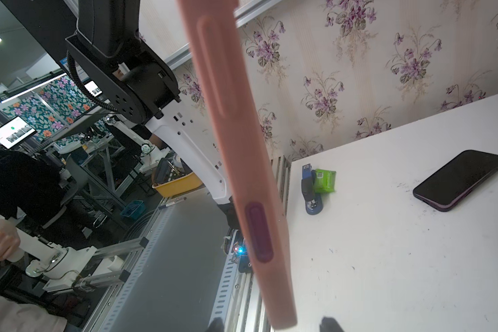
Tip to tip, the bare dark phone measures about 6.2 in.
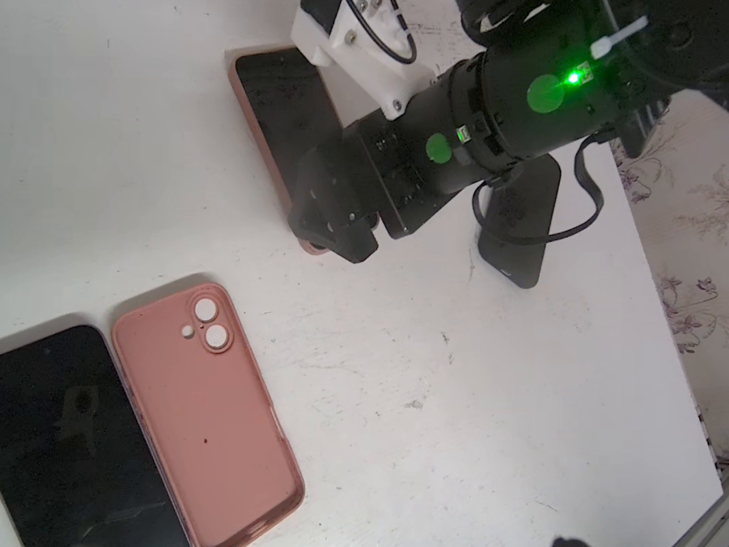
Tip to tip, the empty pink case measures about 6.1 in.
